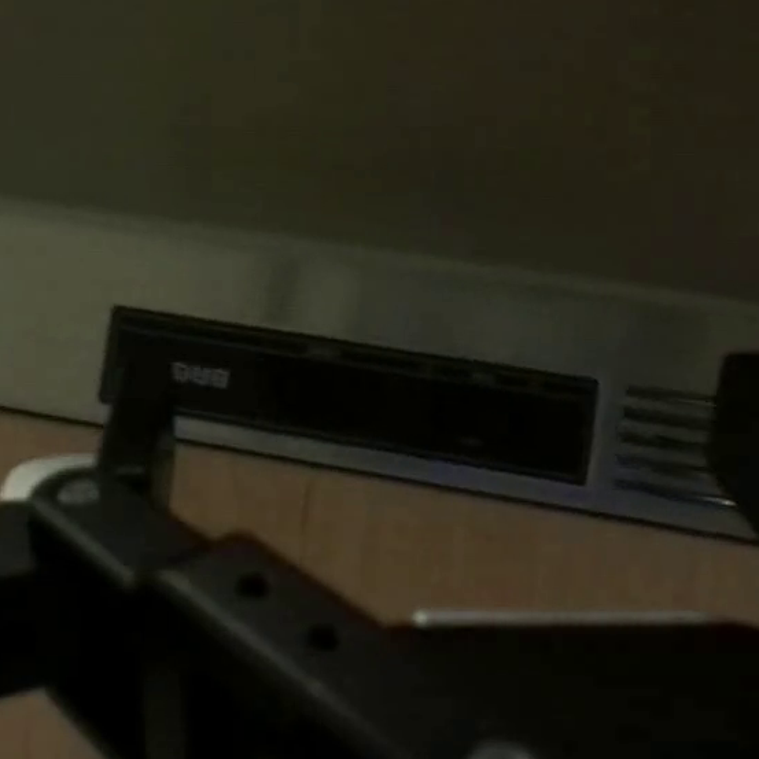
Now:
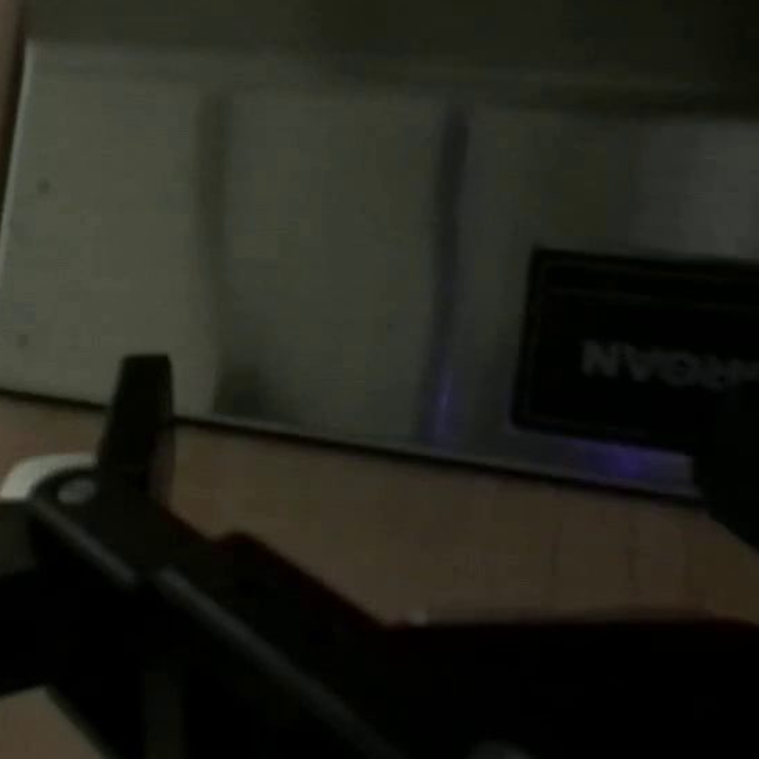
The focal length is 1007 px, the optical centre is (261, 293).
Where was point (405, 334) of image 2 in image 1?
[50, 349]
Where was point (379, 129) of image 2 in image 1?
[42, 235]
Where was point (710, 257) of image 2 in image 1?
[202, 314]
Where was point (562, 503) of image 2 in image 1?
hidden
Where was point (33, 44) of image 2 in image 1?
out of view
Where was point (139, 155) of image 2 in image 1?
out of view
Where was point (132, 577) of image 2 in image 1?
on the gripper
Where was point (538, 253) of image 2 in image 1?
[120, 308]
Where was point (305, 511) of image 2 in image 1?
out of view
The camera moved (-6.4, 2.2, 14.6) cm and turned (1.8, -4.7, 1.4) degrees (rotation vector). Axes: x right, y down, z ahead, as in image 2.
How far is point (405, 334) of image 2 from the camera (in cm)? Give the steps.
Same point in image 1: (50, 349)
Lens distortion: small
Corrected for the turn = (50, 349) rotated by (-1.8, 4.7, -1.4) degrees = (136, 384)
Disparity in x = 136 - 405 = -269 px
Pixels from centre = 136 - 261 = -125 px
Depth = (focal length * move right - pixels from centre * move ahead) / disparity = (1007 * (-6.4) - (-125) * 14.6) / (-269) = (-6444.8 - (-1825)) / (-269) = -4619.8 / (-269) = 17.2 cm
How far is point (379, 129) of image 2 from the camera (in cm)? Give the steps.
Same point in image 1: (42, 235)
Lens distortion: small
Corrected for the turn = (42, 235) rotated by (-1.8, 4.7, -1.4) degrees = (126, 272)
Disparity in x = 126 - 379 = -253 px
Pixels from centre = 126 - 261 = -135 px
Depth = (focal length * move right - pixels from centre * move ahead) / disparity = (1007 * (-6.4) - (-135) * 14.6) / (-253) = (-6444.8 - (-1971)) / (-253) = -4473.8 / (-253) = 17.7 cm
